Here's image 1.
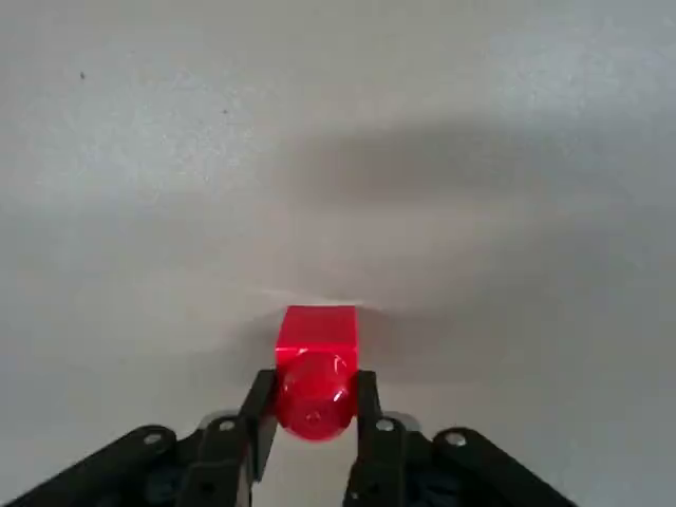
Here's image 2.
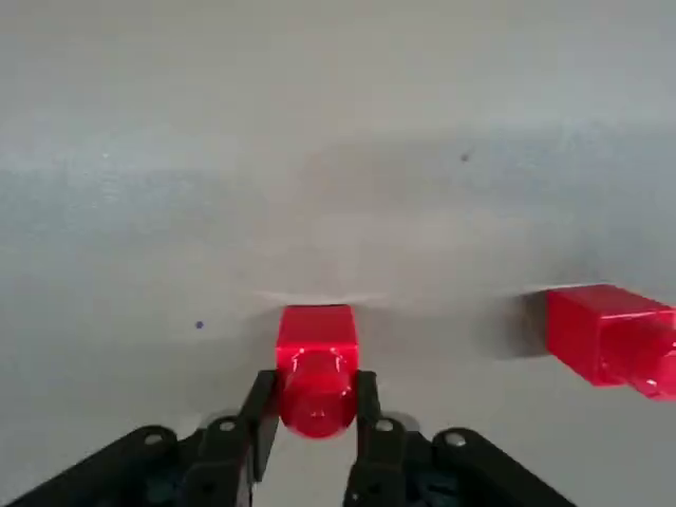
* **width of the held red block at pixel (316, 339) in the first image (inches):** 1.1
